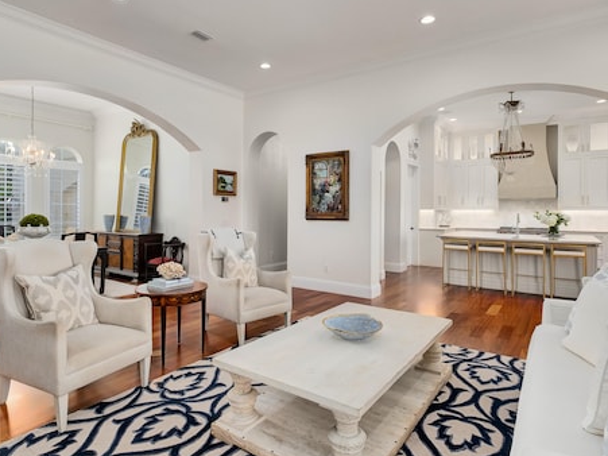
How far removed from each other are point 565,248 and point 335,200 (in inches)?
127

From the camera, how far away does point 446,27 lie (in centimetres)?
419

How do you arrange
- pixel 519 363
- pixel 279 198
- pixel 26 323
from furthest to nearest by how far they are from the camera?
pixel 279 198 → pixel 519 363 → pixel 26 323

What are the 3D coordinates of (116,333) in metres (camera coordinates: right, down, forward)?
(-1.23, 0.69, 2.55)

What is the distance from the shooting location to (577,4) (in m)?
3.78

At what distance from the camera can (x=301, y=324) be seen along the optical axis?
8.89 ft

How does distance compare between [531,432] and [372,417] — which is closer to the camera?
[531,432]

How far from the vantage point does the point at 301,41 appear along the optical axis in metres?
4.49

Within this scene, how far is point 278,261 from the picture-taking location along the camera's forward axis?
752cm

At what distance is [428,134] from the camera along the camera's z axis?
878 centimetres

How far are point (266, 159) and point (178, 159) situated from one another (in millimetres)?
1575

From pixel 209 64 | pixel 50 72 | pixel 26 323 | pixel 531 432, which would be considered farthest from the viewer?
pixel 209 64

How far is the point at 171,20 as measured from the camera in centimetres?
392

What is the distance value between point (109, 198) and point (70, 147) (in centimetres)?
129

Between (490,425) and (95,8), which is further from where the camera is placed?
(95,8)

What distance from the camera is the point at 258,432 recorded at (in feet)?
6.84

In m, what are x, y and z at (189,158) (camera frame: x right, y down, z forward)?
(-1.87, -1.13, 6.32)

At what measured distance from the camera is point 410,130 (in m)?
8.28

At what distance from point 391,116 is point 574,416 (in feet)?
13.6

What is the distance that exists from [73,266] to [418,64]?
4.37 m

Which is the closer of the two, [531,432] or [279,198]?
[531,432]

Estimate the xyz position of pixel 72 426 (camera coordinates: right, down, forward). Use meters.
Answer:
(-1.30, 1.11, 2.19)

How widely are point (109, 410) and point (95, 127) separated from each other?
7.42m
